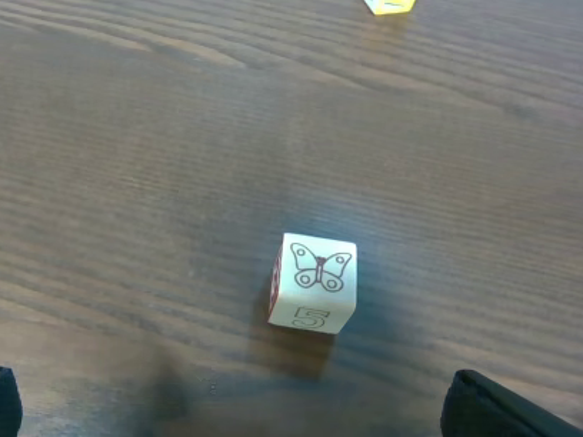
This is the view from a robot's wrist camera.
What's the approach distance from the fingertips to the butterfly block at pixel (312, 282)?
around 8.0cm
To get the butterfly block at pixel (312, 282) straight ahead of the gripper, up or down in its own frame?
down
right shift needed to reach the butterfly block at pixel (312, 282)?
yes
